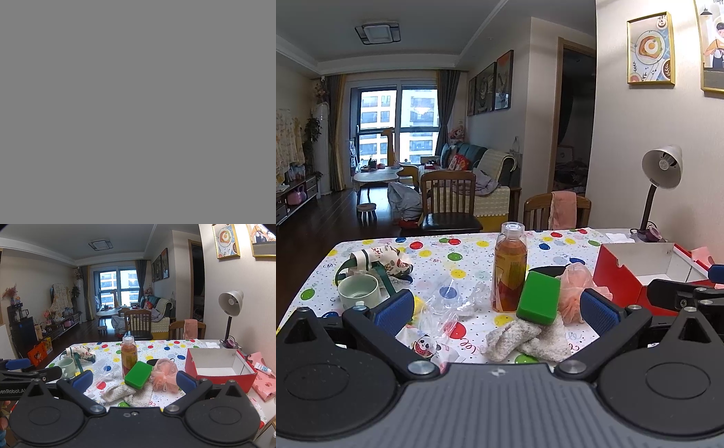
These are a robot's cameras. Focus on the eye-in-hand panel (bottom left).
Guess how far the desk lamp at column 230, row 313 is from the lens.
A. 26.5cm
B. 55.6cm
B.
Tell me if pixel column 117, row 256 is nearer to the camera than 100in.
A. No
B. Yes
A.
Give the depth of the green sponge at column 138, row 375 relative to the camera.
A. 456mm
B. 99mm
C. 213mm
A.
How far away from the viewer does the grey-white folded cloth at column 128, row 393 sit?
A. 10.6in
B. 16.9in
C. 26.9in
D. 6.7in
B.
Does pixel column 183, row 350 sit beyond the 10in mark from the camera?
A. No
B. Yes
B.
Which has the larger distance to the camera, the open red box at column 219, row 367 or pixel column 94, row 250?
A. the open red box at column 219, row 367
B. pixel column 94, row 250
B.
